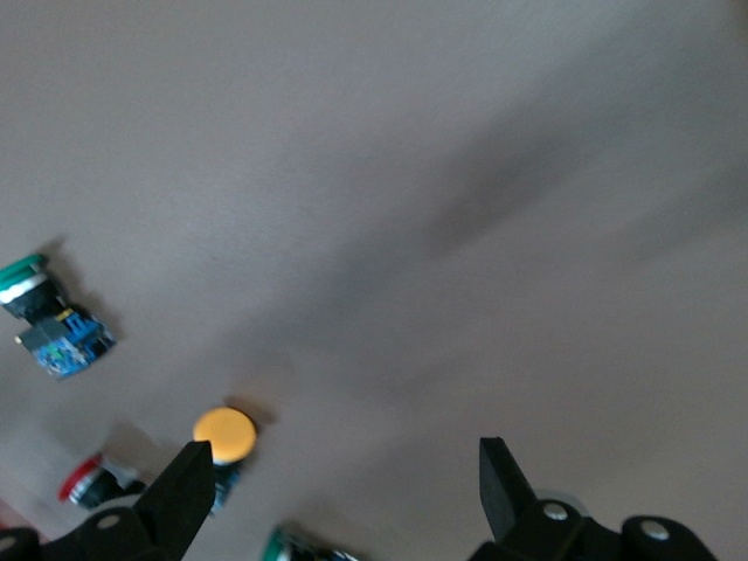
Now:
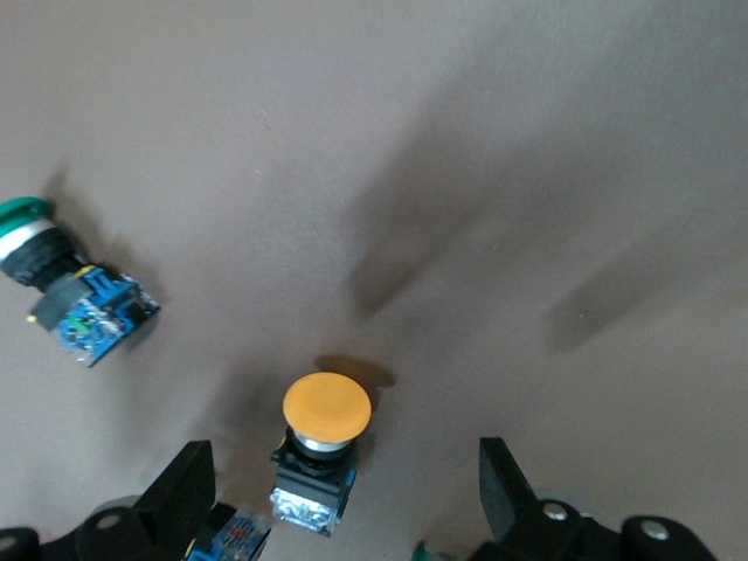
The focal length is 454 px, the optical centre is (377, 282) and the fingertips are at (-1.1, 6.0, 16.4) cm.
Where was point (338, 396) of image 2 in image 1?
[232, 429]
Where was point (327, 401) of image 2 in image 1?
[225, 431]
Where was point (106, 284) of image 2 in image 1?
[80, 325]
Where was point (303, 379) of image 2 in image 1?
[210, 413]
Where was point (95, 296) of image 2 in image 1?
[71, 334]
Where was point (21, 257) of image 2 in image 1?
[21, 302]
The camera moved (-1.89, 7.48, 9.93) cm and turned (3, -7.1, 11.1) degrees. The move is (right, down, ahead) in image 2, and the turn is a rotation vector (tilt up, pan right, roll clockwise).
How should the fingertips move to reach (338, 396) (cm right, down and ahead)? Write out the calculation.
Same point in image 1: (232, 429)
Lens distortion: small
Without the rotation = (232, 429) rotated by (-3, 7.1, -11.1) degrees = (322, 471)
Parallax in y = 471 − 396 = 75 px
Pixels from centre = 471 − 282 = 189 px
Depth = (focal length × move down − pixels from centre × move ahead) ÷ parallax = (454 × 7.48 − 189 × 9.93) ÷ 75 = (3395.92 − 1876.77) ÷ 75 = 1519.15 ÷ 75 = 20.3 cm
Right of the camera = (x − centre x) × depth ÷ focal length = (338 − 377) × 20.3 ÷ 454 = -1.7 cm
Down from the camera = (y − centre y) × depth ÷ focal length = (396 − 282) × 20.3 ÷ 454 = 5.1 cm
From the fingertips = (right, down, depth) − fingertips = (-1.7, 5.1, 20.3) − (-1.1, 6.0, 16.4) = (-0.6, -0.9, 3.9) cm
Would the fingertips close on that exact spot? no
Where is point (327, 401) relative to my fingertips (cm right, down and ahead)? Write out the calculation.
Same point in image 1: (225, 431)
Lens distortion: small
Without the rotation = (225, 431) rotated by (-3, 7.1, -11.1) degrees = (316, 474)
Parallax in y = 474 − 401 = 73 px
Pixels from centre = 474 − 282 = 192 px
Depth = (focal length × move down − pixels from centre × move ahead) ÷ parallax = (454 × 7.48 − 192 × 9.93) ÷ 73 = (3395.92 − 1906.56) ÷ 73 = 1489.36 ÷ 73 = 20.4 cm
Right of the camera = (x − centre x) × depth ÷ focal length = (327 − 377) × 20.4 ÷ 454 = -2.2 cm
Down from the camera = (y − centre y) × depth ÷ focal length = (401 − 282) × 20.4 ÷ 454 = 5.3 cm
From the fingertips = (right, down, depth) − fingertips = (-2.2, 5.3, 20.4) − (-1.1, 6.0, 16.4) = (-1.1, -0.7, 4.0) cm
Would the fingertips close on that exact spot? no
